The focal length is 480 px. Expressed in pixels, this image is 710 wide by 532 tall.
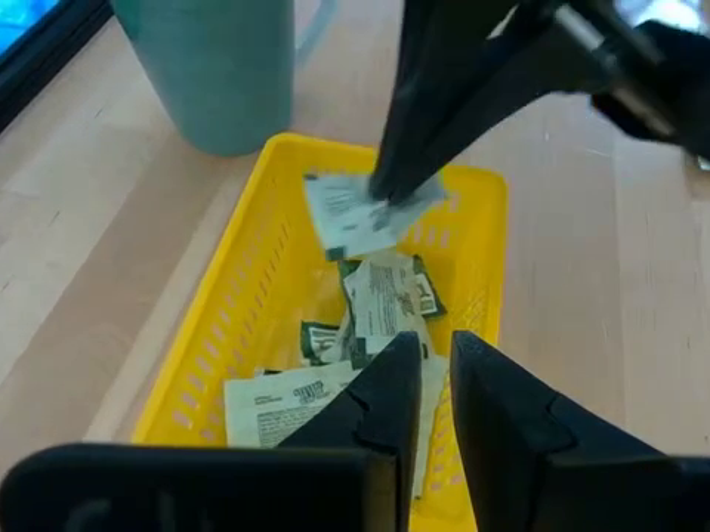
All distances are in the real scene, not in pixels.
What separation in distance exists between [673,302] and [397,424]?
0.812ft

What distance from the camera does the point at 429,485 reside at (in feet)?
0.621

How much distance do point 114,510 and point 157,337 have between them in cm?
20.6

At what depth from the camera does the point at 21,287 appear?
241 millimetres

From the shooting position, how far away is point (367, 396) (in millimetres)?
74

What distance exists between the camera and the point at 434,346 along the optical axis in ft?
0.748

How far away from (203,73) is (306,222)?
3.61 inches

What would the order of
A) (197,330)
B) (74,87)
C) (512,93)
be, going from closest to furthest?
(512,93) < (197,330) < (74,87)

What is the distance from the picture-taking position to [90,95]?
1.047ft

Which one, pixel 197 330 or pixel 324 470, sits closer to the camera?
pixel 324 470

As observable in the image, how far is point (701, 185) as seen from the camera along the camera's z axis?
0.973 feet

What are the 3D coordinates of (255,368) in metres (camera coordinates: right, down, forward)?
(-0.045, 0.047, 0.218)

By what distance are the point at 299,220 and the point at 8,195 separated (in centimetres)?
16.4

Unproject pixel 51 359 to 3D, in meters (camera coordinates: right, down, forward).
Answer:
(-0.138, 0.043, 0.221)

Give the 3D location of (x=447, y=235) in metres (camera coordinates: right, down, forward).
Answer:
(0.048, -0.016, 0.245)

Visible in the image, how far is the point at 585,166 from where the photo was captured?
11.88 inches

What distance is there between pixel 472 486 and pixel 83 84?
35.1cm

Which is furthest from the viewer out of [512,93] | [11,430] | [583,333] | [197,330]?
[583,333]

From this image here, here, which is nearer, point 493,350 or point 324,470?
point 324,470

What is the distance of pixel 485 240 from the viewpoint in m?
0.212

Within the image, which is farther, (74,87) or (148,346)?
(74,87)

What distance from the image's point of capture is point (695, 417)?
215 mm

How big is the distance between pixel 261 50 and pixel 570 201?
196 mm
